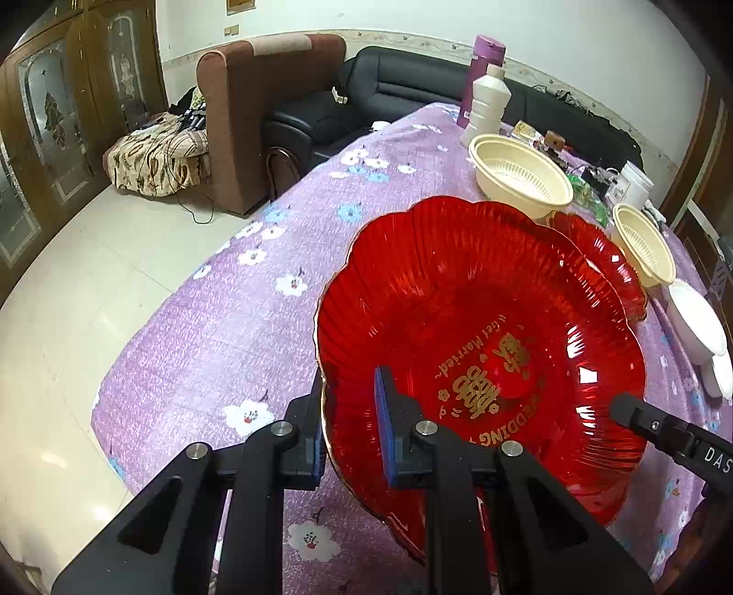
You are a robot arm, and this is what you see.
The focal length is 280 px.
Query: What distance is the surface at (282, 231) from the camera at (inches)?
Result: 9 inches.
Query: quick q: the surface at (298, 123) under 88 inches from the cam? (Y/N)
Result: Y.
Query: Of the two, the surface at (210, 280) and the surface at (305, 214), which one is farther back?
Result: The surface at (305, 214).
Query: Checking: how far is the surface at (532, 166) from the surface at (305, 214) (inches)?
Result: 13 inches.
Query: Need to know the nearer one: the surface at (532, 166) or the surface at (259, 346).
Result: The surface at (259, 346).
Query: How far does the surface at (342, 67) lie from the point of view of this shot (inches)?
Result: 49 inches.
